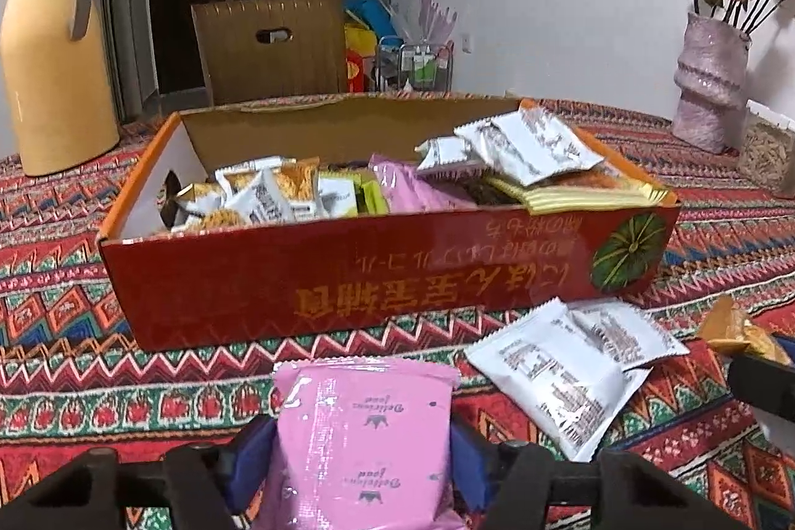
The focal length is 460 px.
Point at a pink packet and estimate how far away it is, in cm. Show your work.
Position in the image: (365, 454)
Edges: (273, 455), (450, 456)
Size in pixels = √((450 − 273)² + (456 − 455)²) = 177 px
Physical size ≈ 5.2 cm
Depth = focal length × physical size / size in pixels = 460 × 5.2 / 177 = 13.5 cm
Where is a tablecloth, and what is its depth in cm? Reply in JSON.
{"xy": [29, 368], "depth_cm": 21.3}
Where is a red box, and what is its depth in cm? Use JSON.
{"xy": [387, 275], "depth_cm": 22.1}
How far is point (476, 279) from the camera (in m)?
0.235
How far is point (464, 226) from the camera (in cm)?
20.9
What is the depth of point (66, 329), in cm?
23.7
